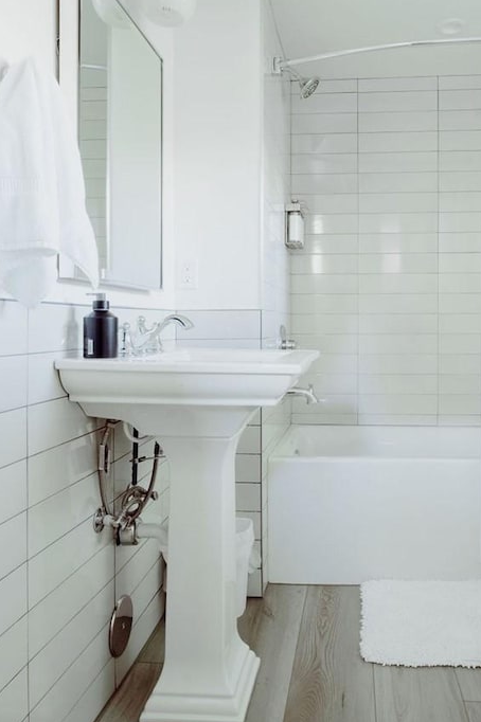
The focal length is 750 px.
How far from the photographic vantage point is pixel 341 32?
326 centimetres

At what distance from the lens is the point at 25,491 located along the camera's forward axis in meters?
1.56

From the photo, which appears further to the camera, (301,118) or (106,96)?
(301,118)

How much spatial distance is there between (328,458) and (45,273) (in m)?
1.73

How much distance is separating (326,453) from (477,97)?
2.02 metres

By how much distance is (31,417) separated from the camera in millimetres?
1590

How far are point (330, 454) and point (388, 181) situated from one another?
58.1 inches

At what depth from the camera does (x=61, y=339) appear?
1.77 metres

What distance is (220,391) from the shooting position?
1.69 m

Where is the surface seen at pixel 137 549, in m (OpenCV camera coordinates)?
(-0.31, 0.57, 2.34)

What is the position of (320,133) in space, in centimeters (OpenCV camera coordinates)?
(43, -122, 394)

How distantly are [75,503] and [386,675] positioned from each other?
1035 millimetres

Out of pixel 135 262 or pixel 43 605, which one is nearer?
pixel 43 605

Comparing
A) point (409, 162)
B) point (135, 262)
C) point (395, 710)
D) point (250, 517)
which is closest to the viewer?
point (395, 710)

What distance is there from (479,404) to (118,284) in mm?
2424

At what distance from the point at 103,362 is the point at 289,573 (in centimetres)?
154

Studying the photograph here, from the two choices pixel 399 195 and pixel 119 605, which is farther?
pixel 399 195

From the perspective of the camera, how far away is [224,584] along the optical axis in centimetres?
197

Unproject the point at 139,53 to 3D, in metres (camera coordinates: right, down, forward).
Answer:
(-0.32, -0.98, 2.35)

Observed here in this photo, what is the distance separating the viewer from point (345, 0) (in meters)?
2.91

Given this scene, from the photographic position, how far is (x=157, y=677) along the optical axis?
2.19m

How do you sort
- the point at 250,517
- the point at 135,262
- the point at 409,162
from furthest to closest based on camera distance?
the point at 409,162 → the point at 250,517 → the point at 135,262

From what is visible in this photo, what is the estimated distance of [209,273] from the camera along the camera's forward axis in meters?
2.78
